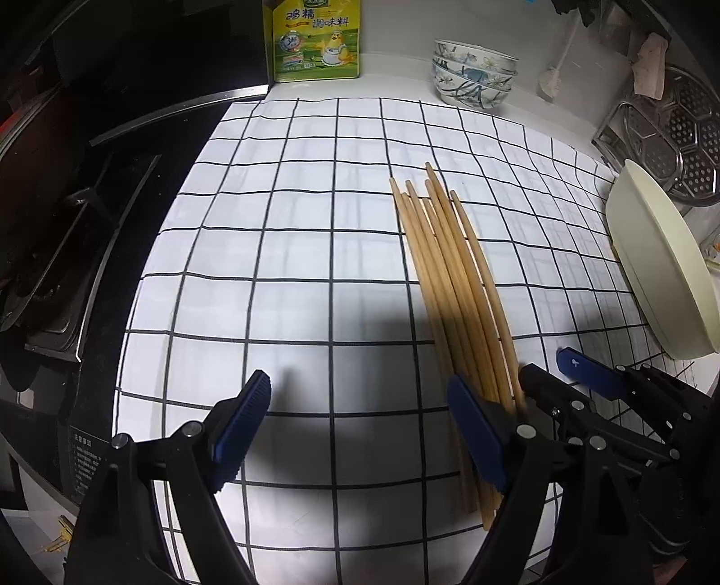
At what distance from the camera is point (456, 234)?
0.19 meters

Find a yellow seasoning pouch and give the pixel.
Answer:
[317, 40]

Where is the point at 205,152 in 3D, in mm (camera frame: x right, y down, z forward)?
(-146, -142, 204)

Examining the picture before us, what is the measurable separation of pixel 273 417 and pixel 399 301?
0.10 meters

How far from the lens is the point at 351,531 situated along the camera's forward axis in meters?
0.11

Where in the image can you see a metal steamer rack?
(675,134)

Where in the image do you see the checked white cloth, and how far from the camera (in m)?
(293,234), 0.179 m

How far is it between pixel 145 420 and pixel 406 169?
0.885 feet

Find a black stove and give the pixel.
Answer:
[67, 202]

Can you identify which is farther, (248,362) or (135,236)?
(135,236)

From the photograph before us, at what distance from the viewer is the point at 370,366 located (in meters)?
0.15

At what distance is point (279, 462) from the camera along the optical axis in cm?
12.1

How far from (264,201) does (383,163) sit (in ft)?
0.35

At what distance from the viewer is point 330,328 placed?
0.508ft

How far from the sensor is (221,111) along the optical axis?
0.27 meters

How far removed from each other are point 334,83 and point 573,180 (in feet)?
1.21

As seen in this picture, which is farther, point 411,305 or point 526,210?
point 526,210

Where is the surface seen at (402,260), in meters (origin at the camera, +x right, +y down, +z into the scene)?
(0.028, -0.027, 0.179)

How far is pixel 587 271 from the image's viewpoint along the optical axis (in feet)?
0.65

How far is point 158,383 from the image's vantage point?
122mm
